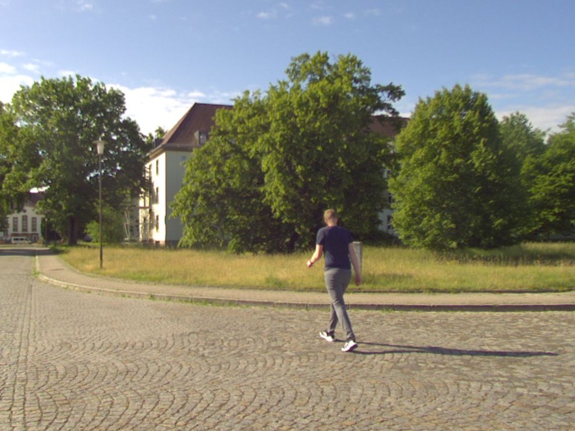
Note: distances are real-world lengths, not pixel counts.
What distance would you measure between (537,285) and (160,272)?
10.4 meters

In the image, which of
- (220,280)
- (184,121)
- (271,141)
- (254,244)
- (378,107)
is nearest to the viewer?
(220,280)

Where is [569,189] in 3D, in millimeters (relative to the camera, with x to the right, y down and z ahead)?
(27724, -2535, 60832)

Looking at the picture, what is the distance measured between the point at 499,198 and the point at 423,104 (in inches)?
348

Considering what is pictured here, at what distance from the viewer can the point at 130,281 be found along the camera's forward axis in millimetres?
17228

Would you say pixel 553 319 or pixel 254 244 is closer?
pixel 553 319

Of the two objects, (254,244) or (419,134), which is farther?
(419,134)

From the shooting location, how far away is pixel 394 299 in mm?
12700

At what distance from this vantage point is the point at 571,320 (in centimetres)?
1019

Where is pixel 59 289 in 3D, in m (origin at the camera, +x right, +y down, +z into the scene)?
(-6.91, 2.19, 15.92)

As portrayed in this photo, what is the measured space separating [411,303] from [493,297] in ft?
5.76

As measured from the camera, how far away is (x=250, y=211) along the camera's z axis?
108 ft

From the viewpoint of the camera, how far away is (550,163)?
62.9 m

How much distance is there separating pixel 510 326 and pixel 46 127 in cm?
4950

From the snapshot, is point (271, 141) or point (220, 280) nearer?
point (220, 280)

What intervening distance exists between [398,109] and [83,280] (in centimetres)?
2610

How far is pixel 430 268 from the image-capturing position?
15.7 metres

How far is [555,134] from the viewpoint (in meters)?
76.0

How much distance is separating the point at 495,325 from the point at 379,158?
22.8 meters

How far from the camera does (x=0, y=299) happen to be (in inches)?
497

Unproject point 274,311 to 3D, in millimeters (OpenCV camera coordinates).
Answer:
(-299, 1892, 11312)

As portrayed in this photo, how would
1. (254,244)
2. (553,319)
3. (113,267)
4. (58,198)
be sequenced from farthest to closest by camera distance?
(58,198), (254,244), (113,267), (553,319)

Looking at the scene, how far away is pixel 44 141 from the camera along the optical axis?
179ft
